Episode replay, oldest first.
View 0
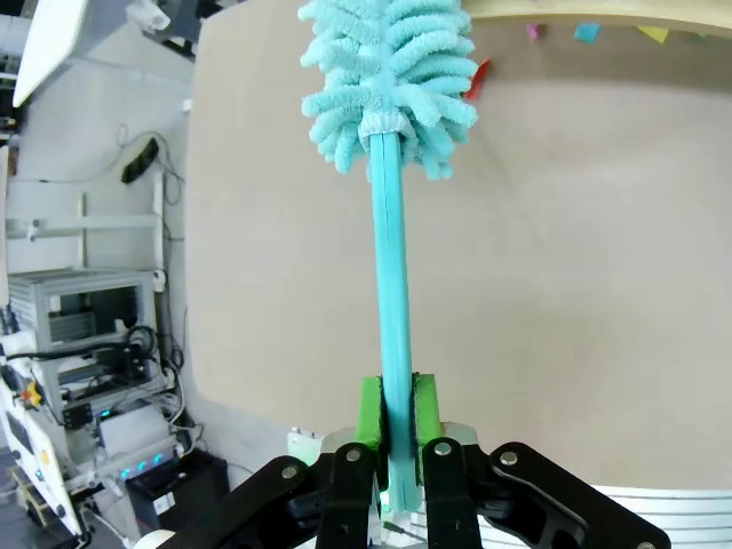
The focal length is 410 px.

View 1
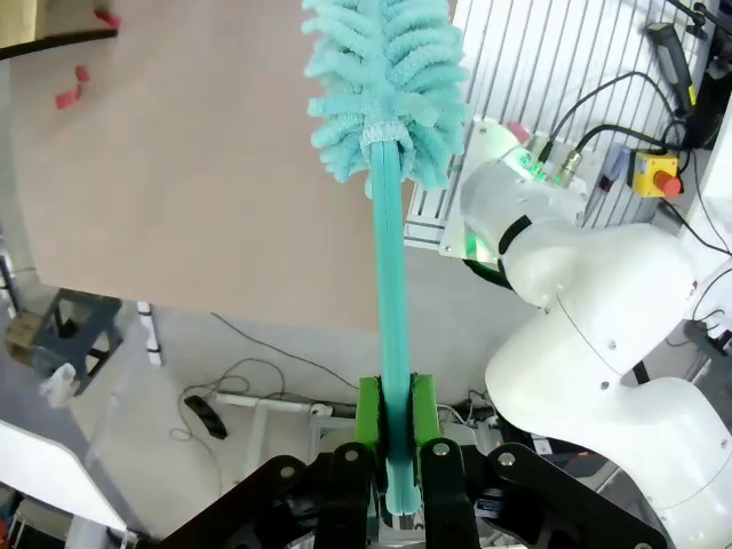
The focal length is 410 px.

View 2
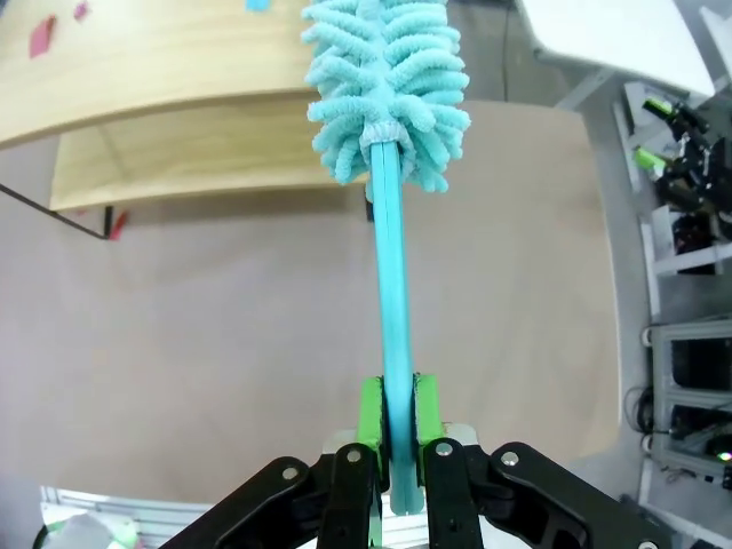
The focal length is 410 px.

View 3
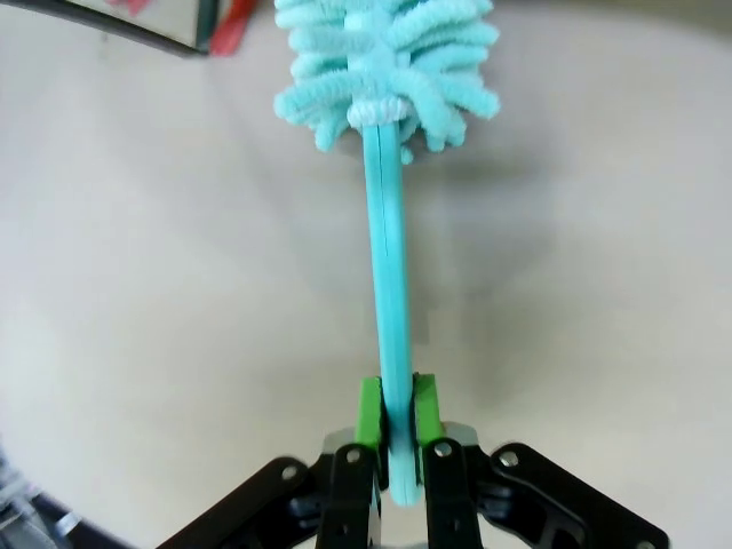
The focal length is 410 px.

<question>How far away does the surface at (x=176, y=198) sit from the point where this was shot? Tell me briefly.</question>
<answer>Roughly 19.3 cm from the viewpoint.</answer>
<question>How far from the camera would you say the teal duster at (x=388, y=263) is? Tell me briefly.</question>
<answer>13.0 cm, roughly.</answer>
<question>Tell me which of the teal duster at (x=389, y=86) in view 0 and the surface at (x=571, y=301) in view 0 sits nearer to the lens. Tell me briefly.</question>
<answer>The teal duster at (x=389, y=86) in view 0.</answer>
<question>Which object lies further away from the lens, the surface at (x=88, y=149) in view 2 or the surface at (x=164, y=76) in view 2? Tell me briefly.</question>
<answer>I think the surface at (x=88, y=149) in view 2.</answer>
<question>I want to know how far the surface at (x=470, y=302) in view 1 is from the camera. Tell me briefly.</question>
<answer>Estimated at 166.8 cm.</answer>
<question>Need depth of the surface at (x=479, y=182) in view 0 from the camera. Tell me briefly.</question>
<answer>About 39.0 cm from the camera.</answer>
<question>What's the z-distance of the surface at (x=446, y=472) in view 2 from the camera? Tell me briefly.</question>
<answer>Depth: 9.5 cm.</answer>
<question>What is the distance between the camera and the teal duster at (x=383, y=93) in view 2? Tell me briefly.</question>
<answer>The depth is 13.1 cm.</answer>
